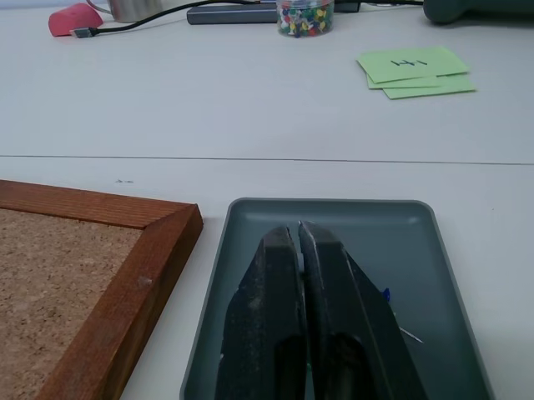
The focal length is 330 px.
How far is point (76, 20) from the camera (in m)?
0.427
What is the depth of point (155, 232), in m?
0.145
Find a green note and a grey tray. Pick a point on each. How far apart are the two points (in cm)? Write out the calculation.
Green note: pixel (429, 62), depth ≈ 28.6 cm
Grey tray: pixel (421, 278), depth ≈ 13.3 cm
Difference in the image plane ≈ 17.4 cm
Depth difference = 28.6 − 13.3 = 15.3 cm
Distance = √(difference in the image plane² + depth difference²) = √(17.4² + 15.3²) = 23.2 cm
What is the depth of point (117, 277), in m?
0.131
